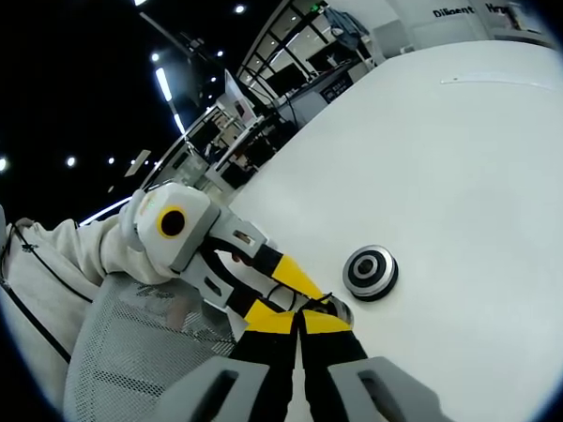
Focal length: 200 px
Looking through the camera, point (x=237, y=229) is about 0.175 meters away.
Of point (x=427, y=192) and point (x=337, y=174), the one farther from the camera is point (x=337, y=174).
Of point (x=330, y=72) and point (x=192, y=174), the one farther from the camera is point (x=192, y=174).
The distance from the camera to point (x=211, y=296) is 0.151 meters.
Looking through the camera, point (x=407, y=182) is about 0.179 meters away.
